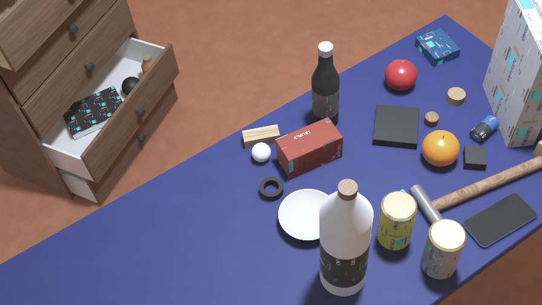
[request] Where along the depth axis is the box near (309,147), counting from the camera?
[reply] 4.2 ft
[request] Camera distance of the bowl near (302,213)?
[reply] 4.1 ft
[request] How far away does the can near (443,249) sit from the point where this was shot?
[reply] 3.5 ft
